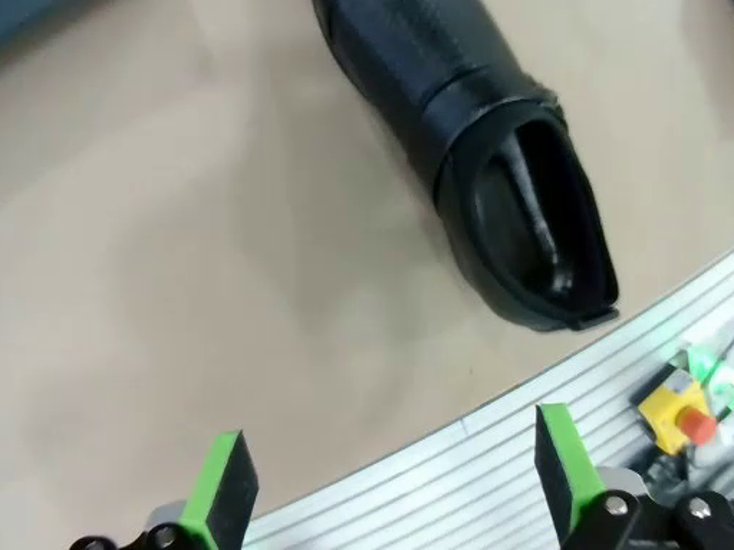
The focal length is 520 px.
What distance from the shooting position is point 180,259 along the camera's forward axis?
0.282m

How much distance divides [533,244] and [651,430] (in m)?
0.489

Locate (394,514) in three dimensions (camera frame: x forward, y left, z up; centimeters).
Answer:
(53.9, -2.9, -26.7)

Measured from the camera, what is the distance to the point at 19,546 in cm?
30.8

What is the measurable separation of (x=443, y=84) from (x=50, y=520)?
38.9 cm

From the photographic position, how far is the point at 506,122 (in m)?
0.201

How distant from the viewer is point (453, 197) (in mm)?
224

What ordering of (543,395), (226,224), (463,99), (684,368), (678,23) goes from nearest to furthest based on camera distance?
1. (463,99)
2. (226,224)
3. (678,23)
4. (543,395)
5. (684,368)

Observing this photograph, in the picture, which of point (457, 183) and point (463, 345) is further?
point (463, 345)

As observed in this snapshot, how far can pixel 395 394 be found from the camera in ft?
1.102

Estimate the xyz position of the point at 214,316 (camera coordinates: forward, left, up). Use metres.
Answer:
(0.296, 0.089, -0.024)

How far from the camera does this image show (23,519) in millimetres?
302

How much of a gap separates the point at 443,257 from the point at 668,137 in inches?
7.80

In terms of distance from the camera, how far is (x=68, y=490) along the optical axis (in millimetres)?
304

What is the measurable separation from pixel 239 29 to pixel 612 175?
0.846 feet

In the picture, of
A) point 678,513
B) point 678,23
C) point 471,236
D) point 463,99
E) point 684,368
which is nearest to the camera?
point 678,513

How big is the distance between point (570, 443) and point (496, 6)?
264mm

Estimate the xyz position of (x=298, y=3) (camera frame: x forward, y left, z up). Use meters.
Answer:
(0.258, 0.039, 0.149)

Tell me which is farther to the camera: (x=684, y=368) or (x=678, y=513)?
(x=684, y=368)

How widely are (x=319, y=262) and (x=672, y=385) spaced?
47.4 centimetres

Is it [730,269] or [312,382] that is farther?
[730,269]

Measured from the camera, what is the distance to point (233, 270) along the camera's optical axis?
0.954 ft

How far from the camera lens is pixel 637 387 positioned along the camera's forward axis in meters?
0.565
